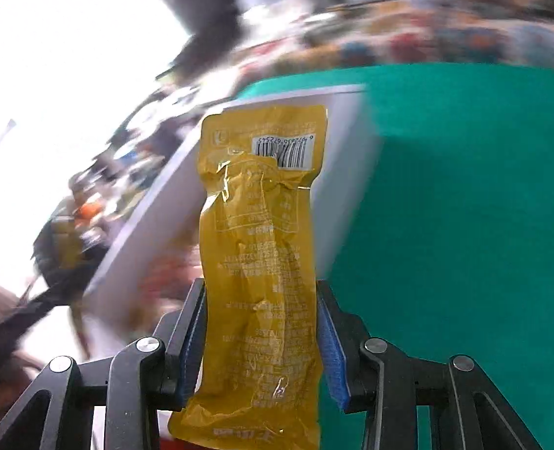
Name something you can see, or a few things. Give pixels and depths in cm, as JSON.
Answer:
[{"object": "plain yellow pouch", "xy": [259, 228], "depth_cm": 11.5}, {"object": "box wall", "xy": [340, 180], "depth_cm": 40.1}, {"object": "green cloth", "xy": [506, 228], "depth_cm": 27.5}]

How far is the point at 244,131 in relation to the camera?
13.5 centimetres

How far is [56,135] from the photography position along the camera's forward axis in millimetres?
2050

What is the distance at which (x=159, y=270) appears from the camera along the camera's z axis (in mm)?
482

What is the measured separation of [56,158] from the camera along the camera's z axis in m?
2.190

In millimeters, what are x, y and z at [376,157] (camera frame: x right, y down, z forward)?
(151, -101, 433)

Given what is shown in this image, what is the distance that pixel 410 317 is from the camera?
0.286 meters

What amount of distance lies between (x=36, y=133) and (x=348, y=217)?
2.838 metres

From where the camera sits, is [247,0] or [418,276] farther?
[247,0]

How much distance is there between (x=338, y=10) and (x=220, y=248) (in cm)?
130.6

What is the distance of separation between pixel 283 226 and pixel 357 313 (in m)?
0.240

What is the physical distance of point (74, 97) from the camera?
1849mm

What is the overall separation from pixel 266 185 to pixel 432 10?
3.623 feet

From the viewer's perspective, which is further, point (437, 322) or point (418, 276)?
point (418, 276)

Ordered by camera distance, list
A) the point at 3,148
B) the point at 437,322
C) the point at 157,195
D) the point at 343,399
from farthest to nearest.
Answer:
1. the point at 3,148
2. the point at 157,195
3. the point at 437,322
4. the point at 343,399

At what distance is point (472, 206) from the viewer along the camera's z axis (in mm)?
312

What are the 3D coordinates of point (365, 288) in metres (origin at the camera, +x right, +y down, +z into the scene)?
(0.102, 0.072, 0.330)

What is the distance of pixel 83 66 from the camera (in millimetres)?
1668
